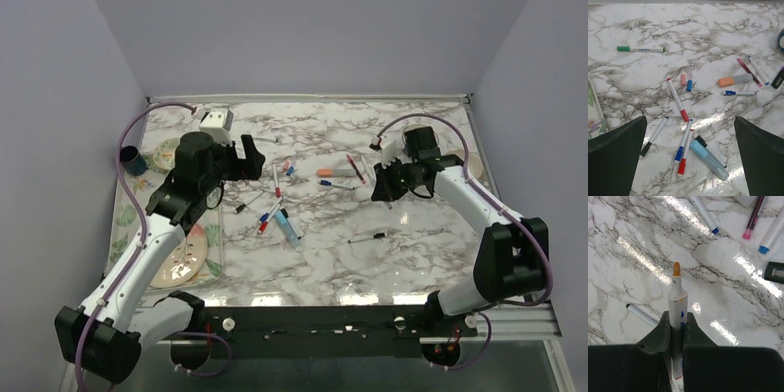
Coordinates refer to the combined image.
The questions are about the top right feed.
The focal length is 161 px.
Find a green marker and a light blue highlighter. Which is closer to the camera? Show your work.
Green marker: at (641, 49), depth ≈ 42.6 cm
Light blue highlighter: at (708, 160), depth ≈ 37.8 cm
Depths: 37.8 < 42.6
Answer: light blue highlighter
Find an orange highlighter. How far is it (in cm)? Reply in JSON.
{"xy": [735, 80], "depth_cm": 46.7}
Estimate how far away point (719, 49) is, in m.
0.509
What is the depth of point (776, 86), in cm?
51.0
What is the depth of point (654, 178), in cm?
34.9
